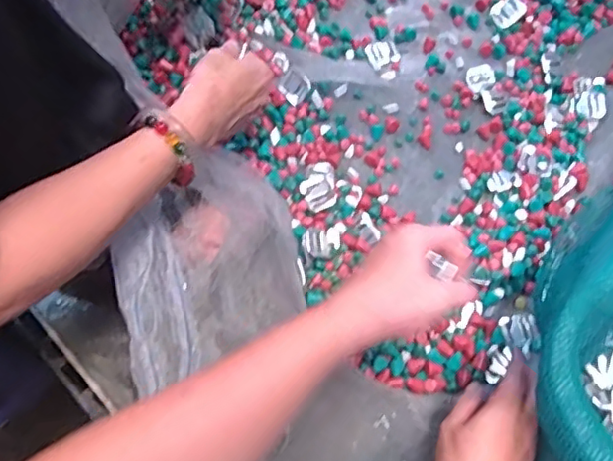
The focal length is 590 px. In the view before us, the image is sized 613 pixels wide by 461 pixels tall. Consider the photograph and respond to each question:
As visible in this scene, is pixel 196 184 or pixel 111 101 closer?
pixel 111 101

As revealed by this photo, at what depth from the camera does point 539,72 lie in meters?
0.62

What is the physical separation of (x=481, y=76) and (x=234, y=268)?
0.34m

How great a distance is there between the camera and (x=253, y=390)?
0.34 m

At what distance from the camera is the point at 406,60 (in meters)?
0.65

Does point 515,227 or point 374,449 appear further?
point 515,227

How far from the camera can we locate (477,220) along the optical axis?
1.890 ft

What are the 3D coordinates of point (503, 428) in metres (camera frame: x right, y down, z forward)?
(0.141, 0.142, 0.401)

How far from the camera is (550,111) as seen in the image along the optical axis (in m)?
0.60

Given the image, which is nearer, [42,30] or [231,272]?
[42,30]

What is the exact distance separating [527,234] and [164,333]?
13.65 inches

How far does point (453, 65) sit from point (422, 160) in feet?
0.40

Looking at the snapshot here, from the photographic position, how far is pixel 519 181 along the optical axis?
577mm

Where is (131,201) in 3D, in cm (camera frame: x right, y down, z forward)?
(-12.0, -2.0, 42.5)

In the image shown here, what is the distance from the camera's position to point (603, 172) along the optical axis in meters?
0.58

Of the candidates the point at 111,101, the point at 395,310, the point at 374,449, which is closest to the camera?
the point at 395,310

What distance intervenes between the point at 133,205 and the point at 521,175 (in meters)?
0.37

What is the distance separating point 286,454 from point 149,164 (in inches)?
10.59

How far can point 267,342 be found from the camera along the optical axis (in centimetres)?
35.0

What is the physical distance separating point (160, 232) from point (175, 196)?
0.191ft

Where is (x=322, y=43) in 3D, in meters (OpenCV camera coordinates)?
(0.020, -0.212, 0.679)

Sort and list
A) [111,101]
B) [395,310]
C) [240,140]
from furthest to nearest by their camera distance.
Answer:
[240,140] → [111,101] → [395,310]

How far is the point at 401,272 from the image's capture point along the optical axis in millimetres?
366
